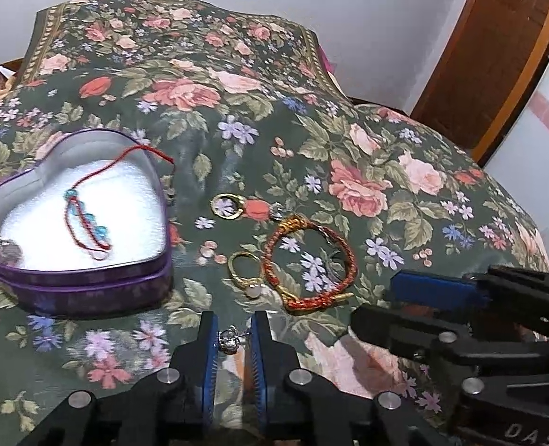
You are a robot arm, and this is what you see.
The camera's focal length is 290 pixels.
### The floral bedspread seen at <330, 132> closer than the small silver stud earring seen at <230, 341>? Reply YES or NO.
NO

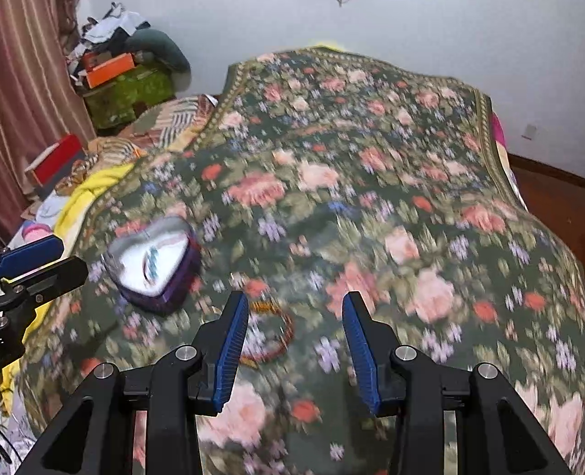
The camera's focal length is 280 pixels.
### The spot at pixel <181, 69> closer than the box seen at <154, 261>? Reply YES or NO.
NO

